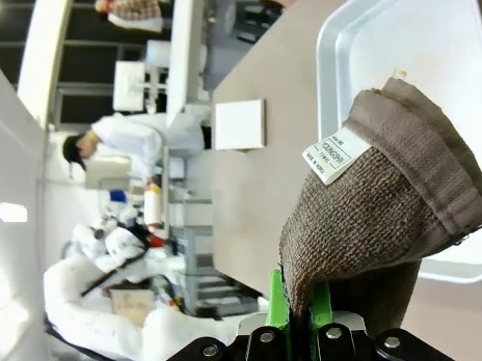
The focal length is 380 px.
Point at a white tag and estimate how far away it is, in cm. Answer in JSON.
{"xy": [335, 154], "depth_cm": 13.1}
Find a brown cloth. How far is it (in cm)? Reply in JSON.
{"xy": [358, 233], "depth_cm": 11.9}
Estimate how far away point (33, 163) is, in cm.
465.5
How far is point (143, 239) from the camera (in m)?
1.263
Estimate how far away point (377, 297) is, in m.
0.141
